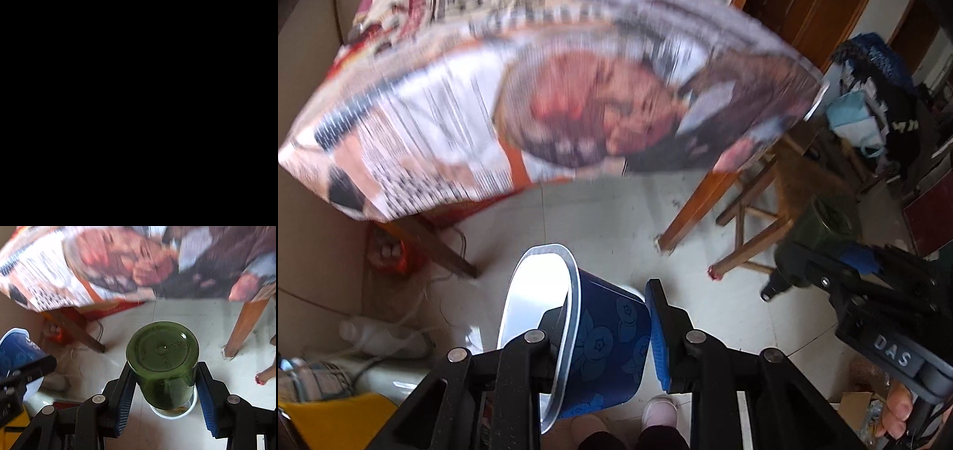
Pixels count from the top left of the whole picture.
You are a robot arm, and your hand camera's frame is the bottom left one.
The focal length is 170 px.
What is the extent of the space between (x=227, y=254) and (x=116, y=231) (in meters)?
0.17

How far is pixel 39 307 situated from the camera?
0.46 m

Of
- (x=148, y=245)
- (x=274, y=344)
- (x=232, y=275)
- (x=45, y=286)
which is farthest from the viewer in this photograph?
(x=274, y=344)

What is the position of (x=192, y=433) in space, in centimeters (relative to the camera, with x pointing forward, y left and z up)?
(66.4, -22.8, -43.8)

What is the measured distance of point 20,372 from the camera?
143mm

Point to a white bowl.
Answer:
(173, 412)

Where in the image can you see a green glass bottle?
(163,352)

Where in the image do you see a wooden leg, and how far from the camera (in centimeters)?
(244, 329), 45.7 centimeters

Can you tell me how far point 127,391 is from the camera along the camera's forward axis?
96 mm

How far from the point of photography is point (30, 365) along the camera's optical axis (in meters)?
0.16

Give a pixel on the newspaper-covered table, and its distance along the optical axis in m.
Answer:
[168,237], 0.202 m

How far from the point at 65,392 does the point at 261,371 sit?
41.86 inches

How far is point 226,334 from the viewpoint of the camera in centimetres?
78.6

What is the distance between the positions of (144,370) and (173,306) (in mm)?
885

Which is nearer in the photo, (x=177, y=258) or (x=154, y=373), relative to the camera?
(x=154, y=373)

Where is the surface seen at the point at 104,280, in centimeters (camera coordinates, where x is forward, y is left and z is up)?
(31.7, 6.7, 10.9)

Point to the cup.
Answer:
[14,352]

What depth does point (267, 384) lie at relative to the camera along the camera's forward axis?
62.5cm

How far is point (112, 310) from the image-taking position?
100.8 centimetres

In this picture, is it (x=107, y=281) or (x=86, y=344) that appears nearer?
(x=107, y=281)

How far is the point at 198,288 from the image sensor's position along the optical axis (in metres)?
0.29

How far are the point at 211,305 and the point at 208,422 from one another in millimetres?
903
